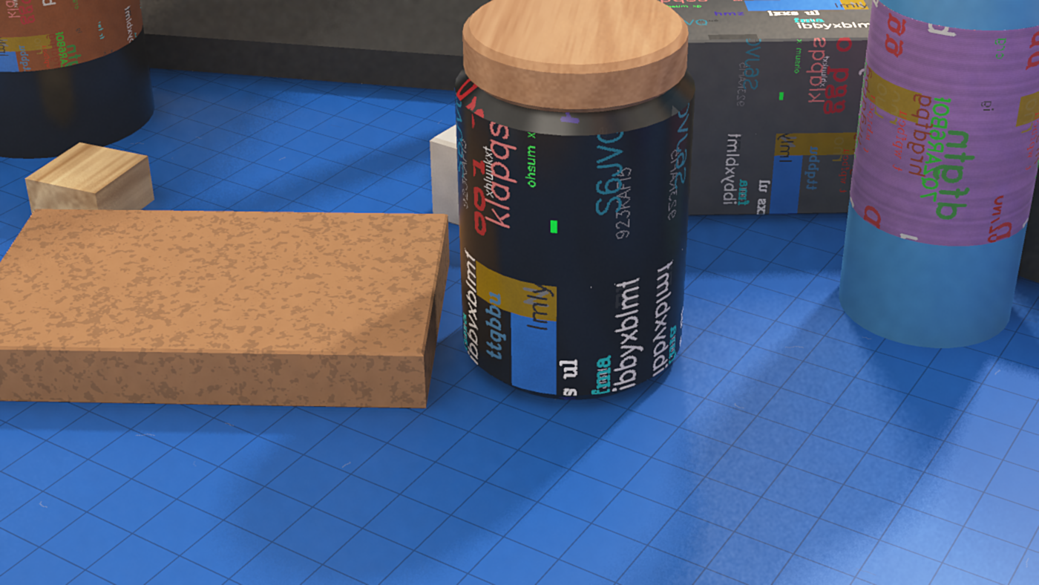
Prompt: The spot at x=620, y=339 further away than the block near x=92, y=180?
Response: No.

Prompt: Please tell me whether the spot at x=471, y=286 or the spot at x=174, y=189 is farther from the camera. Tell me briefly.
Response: I'd go with the spot at x=174, y=189.

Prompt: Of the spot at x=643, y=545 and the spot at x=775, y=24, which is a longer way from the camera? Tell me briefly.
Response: The spot at x=775, y=24 lies farther out.

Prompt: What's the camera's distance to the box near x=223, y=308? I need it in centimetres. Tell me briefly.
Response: Maybe 51.0 centimeters.

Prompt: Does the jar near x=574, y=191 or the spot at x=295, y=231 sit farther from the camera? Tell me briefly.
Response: The spot at x=295, y=231 is the farther one.

